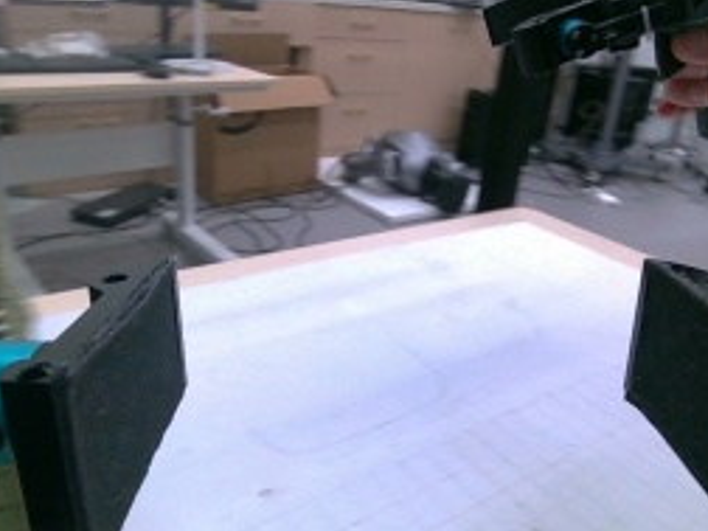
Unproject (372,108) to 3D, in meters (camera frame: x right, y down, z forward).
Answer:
(0.097, -0.853, 3.309)

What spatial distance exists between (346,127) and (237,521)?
3.081m

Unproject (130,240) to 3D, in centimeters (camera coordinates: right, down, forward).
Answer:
(-82.4, -9.3, 223.6)

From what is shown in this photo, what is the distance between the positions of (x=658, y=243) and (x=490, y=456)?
8.821 feet

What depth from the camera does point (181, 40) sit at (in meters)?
2.360

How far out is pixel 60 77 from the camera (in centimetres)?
147.3

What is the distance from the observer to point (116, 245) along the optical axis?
7.142 ft

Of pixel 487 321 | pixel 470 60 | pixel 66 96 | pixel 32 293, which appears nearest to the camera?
pixel 487 321

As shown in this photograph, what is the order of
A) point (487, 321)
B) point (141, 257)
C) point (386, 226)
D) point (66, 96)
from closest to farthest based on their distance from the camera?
point (487, 321), point (66, 96), point (141, 257), point (386, 226)

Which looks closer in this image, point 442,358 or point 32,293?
point 442,358

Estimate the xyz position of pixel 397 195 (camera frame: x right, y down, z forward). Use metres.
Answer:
(0.204, -0.332, 2.890)

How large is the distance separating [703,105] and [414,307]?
0.275 m

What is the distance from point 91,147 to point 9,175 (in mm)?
252

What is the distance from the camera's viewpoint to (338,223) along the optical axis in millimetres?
2574

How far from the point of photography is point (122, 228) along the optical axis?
2318mm

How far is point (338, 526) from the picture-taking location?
1.032 ft

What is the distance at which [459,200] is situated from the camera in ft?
8.860

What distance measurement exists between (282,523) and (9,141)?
1.822 meters

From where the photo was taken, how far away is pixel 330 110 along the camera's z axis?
317.0cm

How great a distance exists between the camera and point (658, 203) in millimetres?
3249

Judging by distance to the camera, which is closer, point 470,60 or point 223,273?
point 223,273

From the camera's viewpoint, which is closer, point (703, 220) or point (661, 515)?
point (661, 515)

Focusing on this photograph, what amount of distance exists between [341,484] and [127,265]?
1.868 metres
